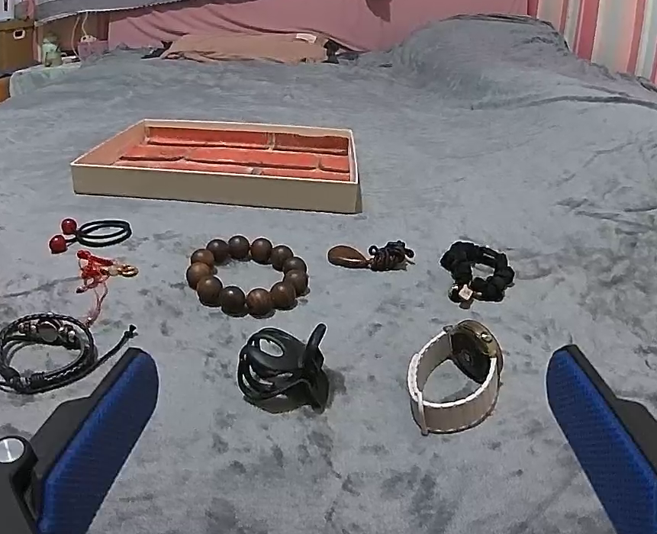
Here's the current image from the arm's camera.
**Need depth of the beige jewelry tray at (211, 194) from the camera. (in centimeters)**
48.8 cm, roughly.

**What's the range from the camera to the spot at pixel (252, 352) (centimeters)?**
That's 25.3 cm.

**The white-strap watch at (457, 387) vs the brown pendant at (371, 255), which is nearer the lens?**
Should be the white-strap watch.

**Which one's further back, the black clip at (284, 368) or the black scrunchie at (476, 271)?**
Looks like the black scrunchie.

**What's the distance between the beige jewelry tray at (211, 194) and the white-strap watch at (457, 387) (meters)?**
Looks like 0.324 m.

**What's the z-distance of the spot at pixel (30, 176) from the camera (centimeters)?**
Around 53.7 cm.

